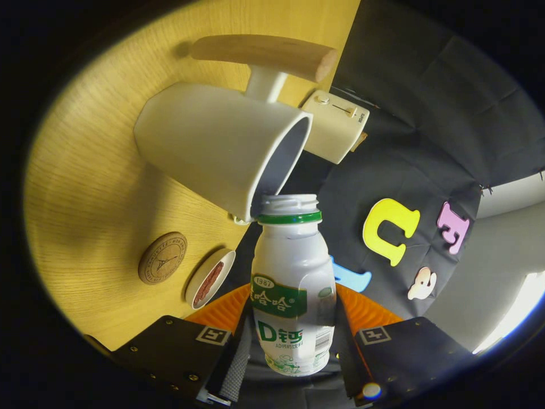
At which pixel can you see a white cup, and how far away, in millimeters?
[213,142], 76 millimeters

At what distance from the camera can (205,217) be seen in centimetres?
29.7

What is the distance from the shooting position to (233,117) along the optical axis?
0.075 metres

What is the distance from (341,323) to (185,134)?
0.147 metres

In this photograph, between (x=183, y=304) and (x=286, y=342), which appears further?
(x=183, y=304)

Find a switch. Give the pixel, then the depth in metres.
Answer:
(350, 111), 0.363 metres

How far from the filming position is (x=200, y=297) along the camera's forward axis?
35.9 centimetres

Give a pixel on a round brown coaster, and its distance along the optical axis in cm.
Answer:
(162, 257), 20.5 cm

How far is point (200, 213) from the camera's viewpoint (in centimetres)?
27.4

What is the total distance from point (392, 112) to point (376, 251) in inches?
30.54

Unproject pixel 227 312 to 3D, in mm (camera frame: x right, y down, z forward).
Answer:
(-29, 74, 93)

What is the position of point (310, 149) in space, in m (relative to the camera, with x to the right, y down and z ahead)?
(0.109, -0.189, 0.520)

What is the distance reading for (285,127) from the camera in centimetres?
7.2

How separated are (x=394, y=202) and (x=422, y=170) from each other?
0.264 m

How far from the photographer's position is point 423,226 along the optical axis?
664 mm

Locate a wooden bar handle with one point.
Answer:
(267, 53)

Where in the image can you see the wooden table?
(93, 187)

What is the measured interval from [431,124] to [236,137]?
39.37 inches

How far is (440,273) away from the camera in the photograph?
632 mm

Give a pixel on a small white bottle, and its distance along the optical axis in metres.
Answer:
(292,284), 0.089 metres

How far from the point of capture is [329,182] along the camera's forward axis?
0.720 metres

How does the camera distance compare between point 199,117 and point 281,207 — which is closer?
point 199,117

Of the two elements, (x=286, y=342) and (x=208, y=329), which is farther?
(x=286, y=342)
